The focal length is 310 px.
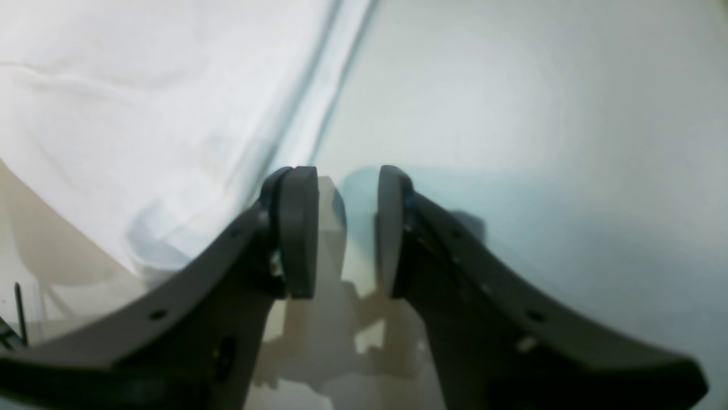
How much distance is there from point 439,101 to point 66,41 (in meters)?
0.171

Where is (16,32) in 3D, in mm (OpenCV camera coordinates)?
(-165, -82, 144)

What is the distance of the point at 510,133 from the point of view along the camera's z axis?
0.326ft

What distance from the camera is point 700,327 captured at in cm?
9.3

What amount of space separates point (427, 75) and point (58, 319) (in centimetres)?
23.7

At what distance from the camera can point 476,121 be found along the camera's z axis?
0.334 ft

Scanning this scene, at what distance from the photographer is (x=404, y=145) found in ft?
0.362

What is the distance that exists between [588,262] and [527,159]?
38 millimetres

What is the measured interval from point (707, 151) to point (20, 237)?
0.992 feet

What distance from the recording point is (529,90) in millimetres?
96

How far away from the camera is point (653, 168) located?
9.0 cm

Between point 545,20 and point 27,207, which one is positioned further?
point 27,207

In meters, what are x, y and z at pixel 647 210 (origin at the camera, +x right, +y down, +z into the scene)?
(0.084, 0.002, 0.092)

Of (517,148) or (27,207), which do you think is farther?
(27,207)

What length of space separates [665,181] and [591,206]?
2.0 cm

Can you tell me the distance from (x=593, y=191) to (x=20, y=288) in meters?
0.289

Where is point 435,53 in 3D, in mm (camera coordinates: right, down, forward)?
(23, -50, 102)

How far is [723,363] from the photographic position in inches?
3.69

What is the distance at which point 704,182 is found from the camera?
0.288ft

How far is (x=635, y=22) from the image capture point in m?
0.086
